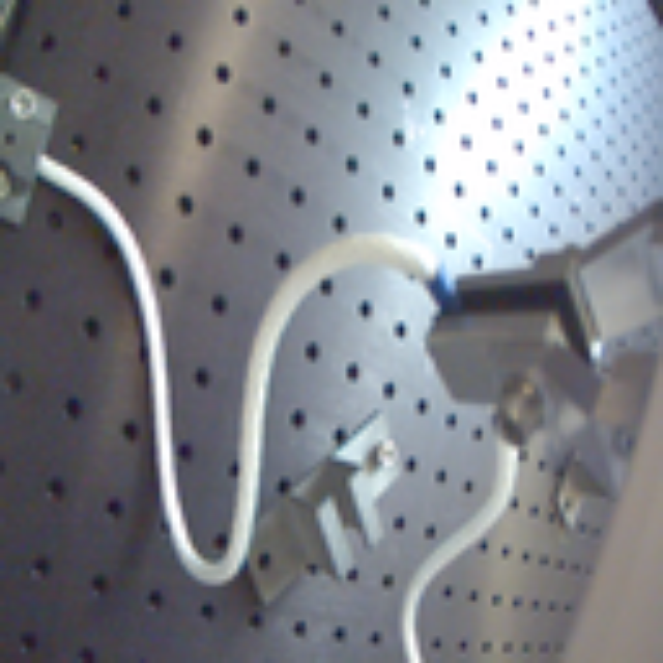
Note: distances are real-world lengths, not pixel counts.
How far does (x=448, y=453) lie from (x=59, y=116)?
0.238 meters

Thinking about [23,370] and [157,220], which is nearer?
[23,370]

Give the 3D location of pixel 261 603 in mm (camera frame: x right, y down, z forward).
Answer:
(-34, 92, 237)

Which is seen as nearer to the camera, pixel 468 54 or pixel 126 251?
pixel 126 251

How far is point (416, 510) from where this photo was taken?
29.2 centimetres

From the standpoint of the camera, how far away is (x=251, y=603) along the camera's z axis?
23.5 centimetres

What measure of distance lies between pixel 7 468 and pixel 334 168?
0.178 metres

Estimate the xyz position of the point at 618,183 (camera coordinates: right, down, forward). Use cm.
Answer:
(25.0, -10.1, 43.2)

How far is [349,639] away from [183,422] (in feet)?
0.409

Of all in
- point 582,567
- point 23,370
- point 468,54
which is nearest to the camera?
point 23,370

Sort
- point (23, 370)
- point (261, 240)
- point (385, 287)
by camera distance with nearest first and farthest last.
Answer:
point (23, 370) < point (261, 240) < point (385, 287)

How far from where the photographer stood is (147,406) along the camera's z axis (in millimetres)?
210

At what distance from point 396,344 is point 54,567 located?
7.20 inches

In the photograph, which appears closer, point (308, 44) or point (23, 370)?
point (23, 370)

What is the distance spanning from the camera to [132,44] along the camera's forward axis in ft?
0.669

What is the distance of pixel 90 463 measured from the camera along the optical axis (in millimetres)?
196

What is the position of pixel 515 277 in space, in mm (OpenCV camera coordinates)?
(42, -10, 123)

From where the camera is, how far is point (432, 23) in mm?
301

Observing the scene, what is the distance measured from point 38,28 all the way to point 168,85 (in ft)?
0.191

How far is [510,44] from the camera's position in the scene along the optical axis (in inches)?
13.64

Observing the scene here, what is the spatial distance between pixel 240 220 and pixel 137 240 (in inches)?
1.85

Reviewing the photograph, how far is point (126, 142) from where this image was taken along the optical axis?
204 millimetres

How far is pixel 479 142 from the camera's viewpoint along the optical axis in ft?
1.059
